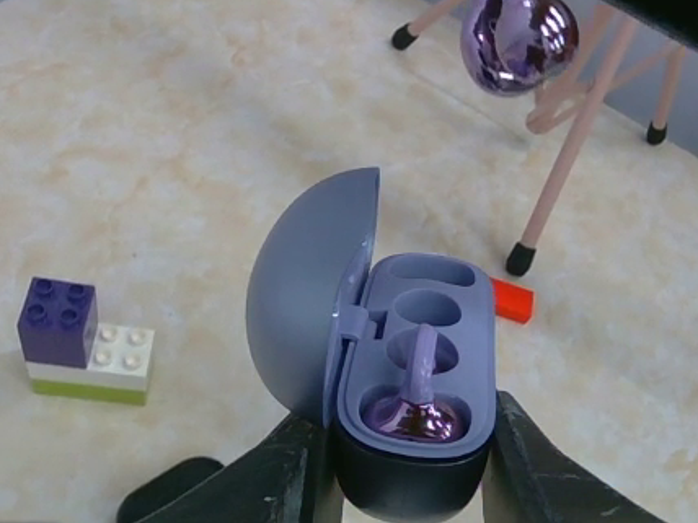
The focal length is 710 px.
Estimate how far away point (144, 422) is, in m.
0.427
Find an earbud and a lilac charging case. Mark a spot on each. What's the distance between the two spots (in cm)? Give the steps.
Earbud: at (521, 33), depth ≈ 10.9 cm
Lilac charging case: at (338, 313), depth ≈ 12.0 cm
Gap in the image plane ≈ 5.2 cm
Depth gap = 12.0 - 10.9 = 1.1 cm
Total distance = sqrt(gap in the image plane^2 + depth gap^2) = sqrt(5.2^2 + 1.1^2) = 5.3 cm
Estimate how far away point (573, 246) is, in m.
0.627
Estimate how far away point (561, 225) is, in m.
0.640
